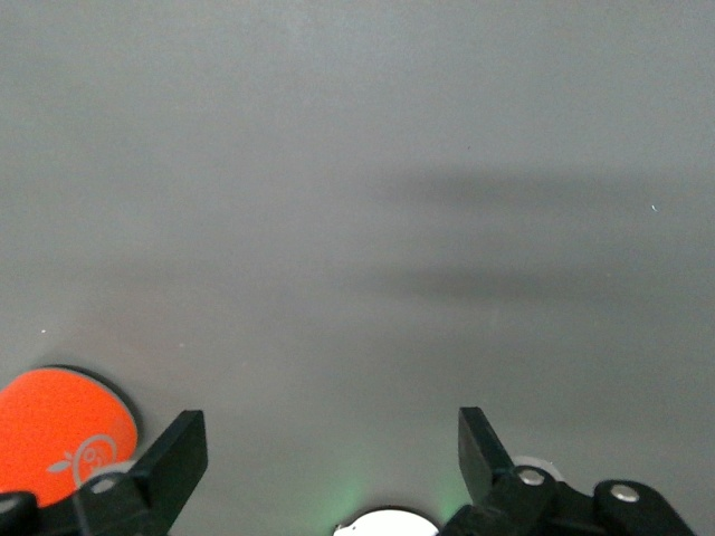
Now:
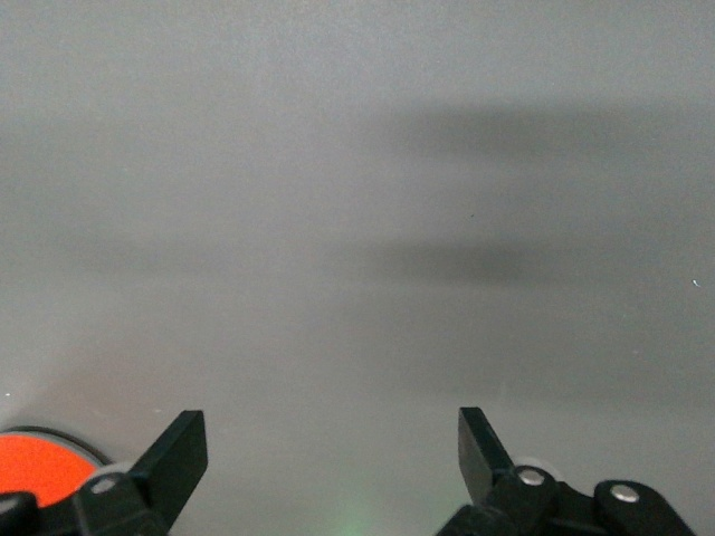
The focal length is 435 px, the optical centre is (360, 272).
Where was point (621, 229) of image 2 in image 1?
[592, 159]
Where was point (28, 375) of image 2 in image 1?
[64, 311]
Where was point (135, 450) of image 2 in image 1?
[156, 389]
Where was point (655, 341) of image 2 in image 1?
[624, 264]
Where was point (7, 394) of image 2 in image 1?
[42, 331]
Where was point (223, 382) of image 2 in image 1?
[246, 313]
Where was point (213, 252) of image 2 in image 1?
[246, 184]
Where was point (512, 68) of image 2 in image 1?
[500, 20]
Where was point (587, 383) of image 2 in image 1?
[568, 307]
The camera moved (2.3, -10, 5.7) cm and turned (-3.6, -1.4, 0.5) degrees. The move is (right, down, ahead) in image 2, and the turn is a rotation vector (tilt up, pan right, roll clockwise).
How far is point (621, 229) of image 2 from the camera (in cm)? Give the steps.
In image 1: (592, 159)
Lens distortion: small
With the camera's turn undone = (592, 159) rotated by (3.6, 1.4, -0.5) degrees = (609, 125)
Parallax in y = 125 − 229 = -104 px
Pixels from centre = 125 − 272 = -147 px
Depth = (focal length × move down − pixels from centre × move ahead) / parallax = (435 × (-10) − (-147) × 5.7) / (-104) = (-4350 − (-837.9)) / (-104) = -3512.1 / (-104) = 33.8 cm
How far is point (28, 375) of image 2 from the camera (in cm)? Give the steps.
In image 1: (64, 311)
Lens distortion: small
With the camera's turn undone = (64, 311) rotated by (3.6, 1.4, -0.5) degrees = (81, 286)
Parallax in y = 286 − 375 = -89 px
Pixels from centre = 286 − 272 = 14 px
Depth = (focal length × move down − pixels from centre × move ahead) / parallax = (435 × (-10) − 14 × 5.7) / (-89) = (-4350 − 79.8) / (-89) = -4429.8 / (-89) = 49.8 cm
